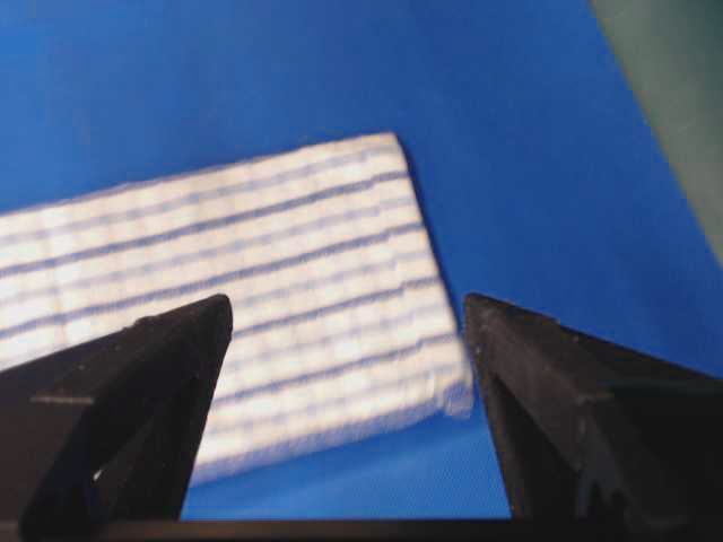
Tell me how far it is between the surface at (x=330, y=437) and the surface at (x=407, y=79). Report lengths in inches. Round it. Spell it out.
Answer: Seven inches.
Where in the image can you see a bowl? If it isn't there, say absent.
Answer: absent
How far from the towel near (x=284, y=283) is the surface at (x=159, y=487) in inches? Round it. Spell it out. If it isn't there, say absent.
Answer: Seven inches.
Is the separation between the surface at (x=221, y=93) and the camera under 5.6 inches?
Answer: No.
